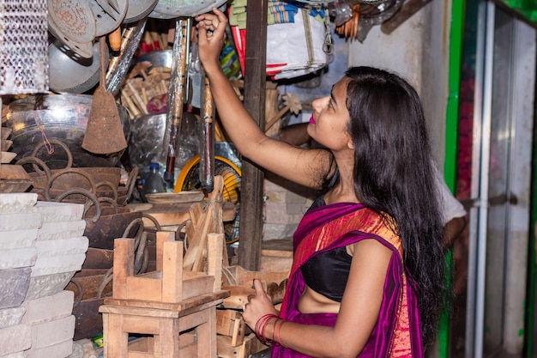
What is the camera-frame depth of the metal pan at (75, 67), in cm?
243.6
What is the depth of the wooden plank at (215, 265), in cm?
230.5
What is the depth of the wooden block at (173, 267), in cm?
202.7
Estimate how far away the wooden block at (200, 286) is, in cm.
218.2
